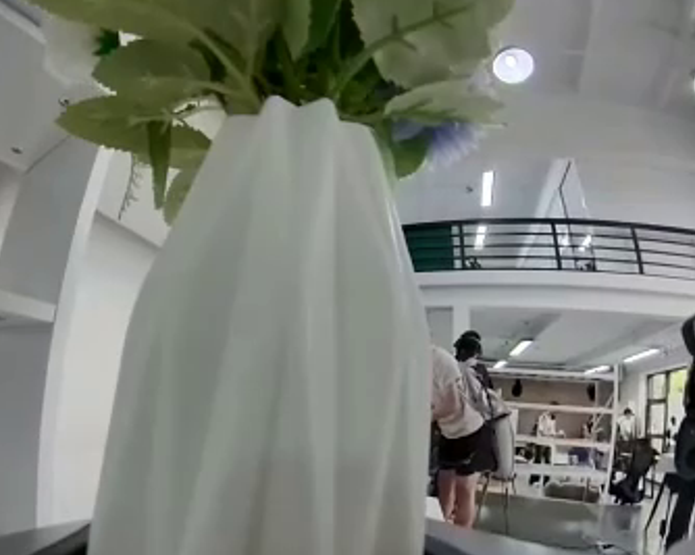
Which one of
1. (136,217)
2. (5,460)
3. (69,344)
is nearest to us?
(5,460)

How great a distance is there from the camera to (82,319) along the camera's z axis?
39.8 cm

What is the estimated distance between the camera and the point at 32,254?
0.23 meters

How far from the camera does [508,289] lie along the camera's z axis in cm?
409.5

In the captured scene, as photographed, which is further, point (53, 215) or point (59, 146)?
point (59, 146)

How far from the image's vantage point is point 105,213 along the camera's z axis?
0.46 meters

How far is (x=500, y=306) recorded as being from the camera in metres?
4.11

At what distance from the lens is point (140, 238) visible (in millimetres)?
554

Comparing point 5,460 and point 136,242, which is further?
point 136,242

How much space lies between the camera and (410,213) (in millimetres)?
4990

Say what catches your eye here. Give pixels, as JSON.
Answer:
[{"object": "ribbed white vase", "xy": [265, 464]}]

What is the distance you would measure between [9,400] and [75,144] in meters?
0.29

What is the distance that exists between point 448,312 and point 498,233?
136.5 centimetres

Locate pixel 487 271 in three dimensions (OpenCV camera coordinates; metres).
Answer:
(1.786, -0.129, 4.216)

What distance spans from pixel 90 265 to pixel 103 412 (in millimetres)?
274

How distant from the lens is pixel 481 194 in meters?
4.95

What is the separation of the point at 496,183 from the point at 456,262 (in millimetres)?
1483

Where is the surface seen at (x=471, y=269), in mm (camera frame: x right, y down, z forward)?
(1600, -145, 4311)
